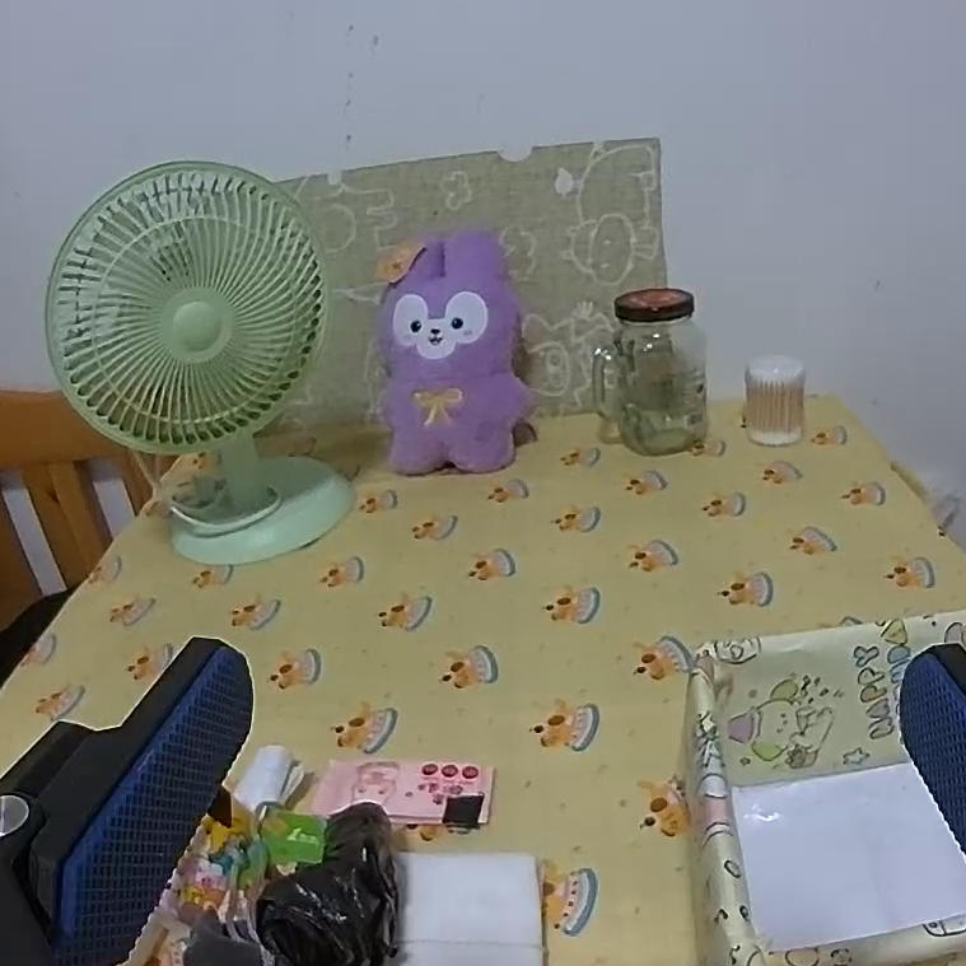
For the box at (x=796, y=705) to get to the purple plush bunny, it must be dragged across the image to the left.
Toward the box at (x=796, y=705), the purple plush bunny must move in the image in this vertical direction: down.
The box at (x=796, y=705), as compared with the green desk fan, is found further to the right in the image.
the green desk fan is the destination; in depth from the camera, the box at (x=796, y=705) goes farther
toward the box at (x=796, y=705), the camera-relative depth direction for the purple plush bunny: closer
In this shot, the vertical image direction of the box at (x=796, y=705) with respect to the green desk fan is down.
